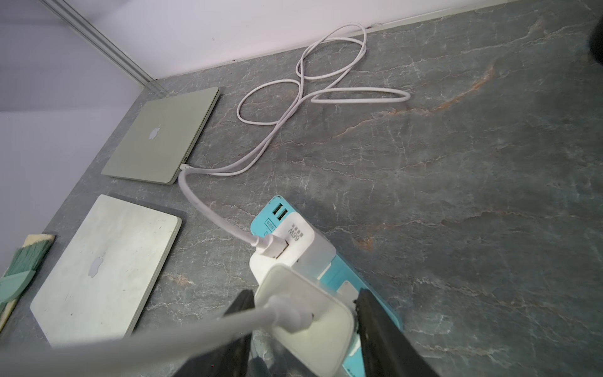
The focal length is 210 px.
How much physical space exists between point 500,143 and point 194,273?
0.36 meters

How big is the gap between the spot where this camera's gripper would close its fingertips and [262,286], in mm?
20

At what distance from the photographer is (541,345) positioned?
0.13 m

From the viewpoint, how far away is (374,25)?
33.3cm

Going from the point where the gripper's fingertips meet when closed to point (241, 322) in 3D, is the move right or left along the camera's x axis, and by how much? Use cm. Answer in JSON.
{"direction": "left", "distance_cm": 1.9}

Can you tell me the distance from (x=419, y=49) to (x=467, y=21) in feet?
0.19

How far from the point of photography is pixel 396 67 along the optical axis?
27.6 cm

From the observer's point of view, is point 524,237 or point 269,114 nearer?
point 524,237

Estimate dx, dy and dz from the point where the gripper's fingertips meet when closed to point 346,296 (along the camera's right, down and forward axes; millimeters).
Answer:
(33, 30, 68)

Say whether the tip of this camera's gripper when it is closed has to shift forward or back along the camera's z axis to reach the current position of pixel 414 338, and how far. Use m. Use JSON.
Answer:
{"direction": "forward", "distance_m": 0.063}

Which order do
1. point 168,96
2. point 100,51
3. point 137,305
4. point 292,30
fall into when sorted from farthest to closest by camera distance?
point 100,51 > point 168,96 > point 292,30 > point 137,305

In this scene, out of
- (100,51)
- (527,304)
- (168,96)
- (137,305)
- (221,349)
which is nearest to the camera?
(221,349)

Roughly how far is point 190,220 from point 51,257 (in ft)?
1.38

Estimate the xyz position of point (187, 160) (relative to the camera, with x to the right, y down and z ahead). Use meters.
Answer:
(-0.215, -0.040, 0.395)

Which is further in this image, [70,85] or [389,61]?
[70,85]

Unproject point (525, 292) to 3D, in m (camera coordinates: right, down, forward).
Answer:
(0.152, 0.069, 0.144)

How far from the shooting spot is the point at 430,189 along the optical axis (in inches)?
7.75

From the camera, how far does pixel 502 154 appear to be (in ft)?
0.60

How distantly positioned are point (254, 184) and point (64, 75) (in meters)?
0.70

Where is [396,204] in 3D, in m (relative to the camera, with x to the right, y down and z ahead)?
(0.091, 0.018, 0.205)

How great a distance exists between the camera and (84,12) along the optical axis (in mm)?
570

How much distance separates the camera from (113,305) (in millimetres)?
298

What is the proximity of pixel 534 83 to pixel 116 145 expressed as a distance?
84.0 centimetres

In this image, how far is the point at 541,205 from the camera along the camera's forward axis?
0.16 metres

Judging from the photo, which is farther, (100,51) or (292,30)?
(100,51)

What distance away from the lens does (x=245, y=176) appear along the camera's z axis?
12.26 inches

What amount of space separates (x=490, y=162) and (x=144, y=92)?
2.895 feet
